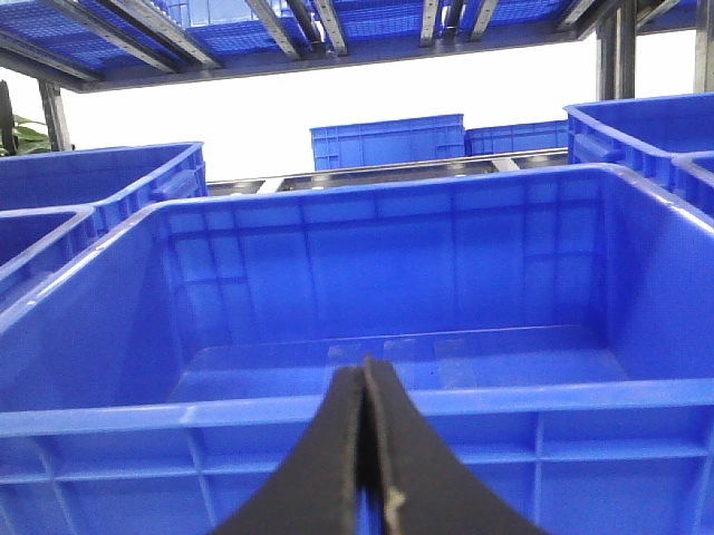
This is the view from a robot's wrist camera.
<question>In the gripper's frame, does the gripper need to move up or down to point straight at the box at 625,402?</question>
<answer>down</answer>
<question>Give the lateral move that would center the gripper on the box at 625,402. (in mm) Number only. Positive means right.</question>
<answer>96</answer>
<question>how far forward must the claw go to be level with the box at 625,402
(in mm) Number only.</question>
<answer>74</answer>
